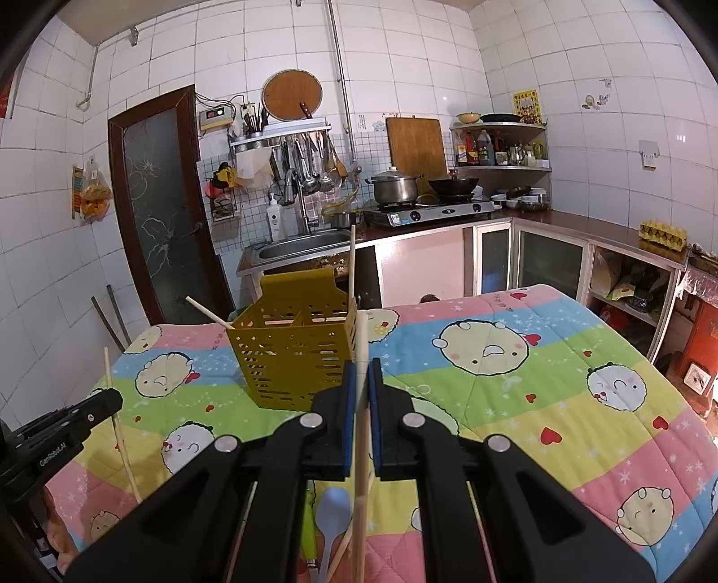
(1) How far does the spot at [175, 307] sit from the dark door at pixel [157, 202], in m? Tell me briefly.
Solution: Close to 0.70 meters.
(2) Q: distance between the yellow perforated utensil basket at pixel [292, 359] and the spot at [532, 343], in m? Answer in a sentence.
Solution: My estimate is 0.35 meters.
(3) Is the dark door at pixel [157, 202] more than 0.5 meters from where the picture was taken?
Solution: Yes.
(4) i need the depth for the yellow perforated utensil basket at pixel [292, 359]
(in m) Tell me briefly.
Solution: Estimated at 0.31 meters.
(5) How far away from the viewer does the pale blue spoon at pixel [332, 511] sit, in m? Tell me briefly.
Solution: 0.20 meters or so.
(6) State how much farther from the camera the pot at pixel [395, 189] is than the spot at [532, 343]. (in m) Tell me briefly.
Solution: Close to 0.99 meters.
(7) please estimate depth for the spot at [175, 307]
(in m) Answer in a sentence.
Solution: That's 1.54 meters.
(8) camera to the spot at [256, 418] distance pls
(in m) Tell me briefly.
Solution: Close to 0.33 meters.
